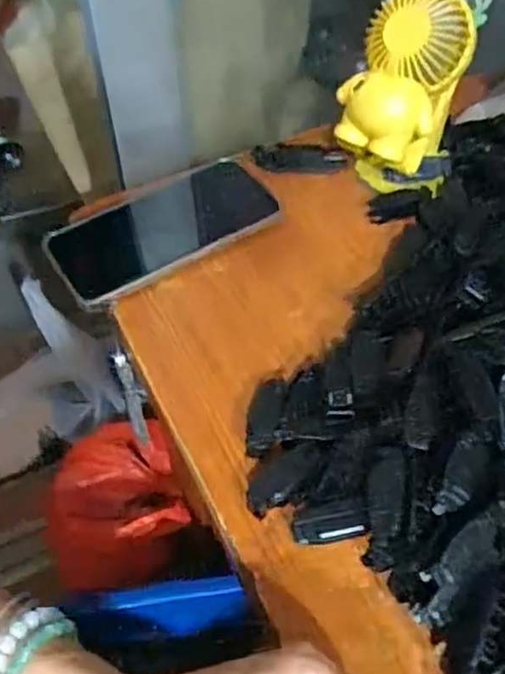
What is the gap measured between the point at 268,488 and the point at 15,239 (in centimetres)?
105.0

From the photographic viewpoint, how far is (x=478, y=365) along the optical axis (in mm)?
354

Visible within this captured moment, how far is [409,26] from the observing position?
426 mm

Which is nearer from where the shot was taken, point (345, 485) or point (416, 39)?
point (345, 485)

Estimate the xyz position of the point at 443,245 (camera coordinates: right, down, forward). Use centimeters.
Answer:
(12.8, -6.2, 46.3)

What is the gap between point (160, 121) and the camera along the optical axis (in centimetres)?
98.1

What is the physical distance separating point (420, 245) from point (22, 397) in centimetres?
78.5

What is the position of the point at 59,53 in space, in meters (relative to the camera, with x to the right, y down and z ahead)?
(-0.189, -0.278, 0.654)

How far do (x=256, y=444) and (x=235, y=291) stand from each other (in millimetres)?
130

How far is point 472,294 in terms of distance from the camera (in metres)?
0.40

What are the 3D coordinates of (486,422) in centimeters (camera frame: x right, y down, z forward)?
(11.6, 4.2, 34.1)

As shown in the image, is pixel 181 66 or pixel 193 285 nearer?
pixel 193 285

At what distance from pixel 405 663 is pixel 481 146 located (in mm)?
375

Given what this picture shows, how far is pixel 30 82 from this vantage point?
0.64m

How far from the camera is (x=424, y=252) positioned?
0.47m

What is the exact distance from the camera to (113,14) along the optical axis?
84.8 centimetres

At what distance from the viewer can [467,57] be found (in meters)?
0.44

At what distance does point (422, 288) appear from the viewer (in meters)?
0.43

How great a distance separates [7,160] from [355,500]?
3.272 feet

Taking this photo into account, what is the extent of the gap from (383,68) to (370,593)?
0.33 metres

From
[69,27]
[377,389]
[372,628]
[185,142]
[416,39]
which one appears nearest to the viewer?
[372,628]

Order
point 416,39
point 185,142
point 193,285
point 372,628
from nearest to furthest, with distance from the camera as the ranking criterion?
1. point 372,628
2. point 416,39
3. point 193,285
4. point 185,142

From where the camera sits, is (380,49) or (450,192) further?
(450,192)
